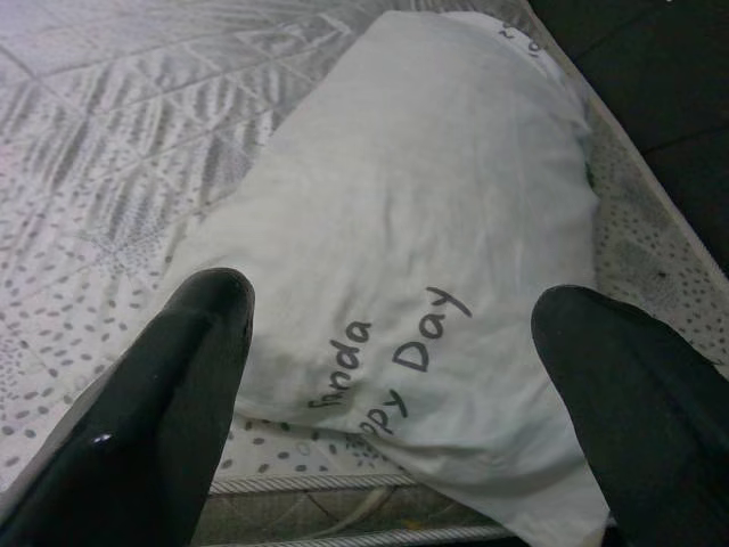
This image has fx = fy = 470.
Which of these is closer to the viewer: the spot at pixel [335, 421] or the spot at pixel [690, 197]? Reply in plain English.
The spot at pixel [335, 421] is the nearer one.
What's the straight distance from the white pillow at [422, 204] over to the spot at pixel [690, 197]? Roughly is fine. Reply in plain English.
I'd say 57 centimetres.
Range to the white pillow at [422, 204]? Roughly is fine. Reply in plain English.
It's about 35 centimetres away.
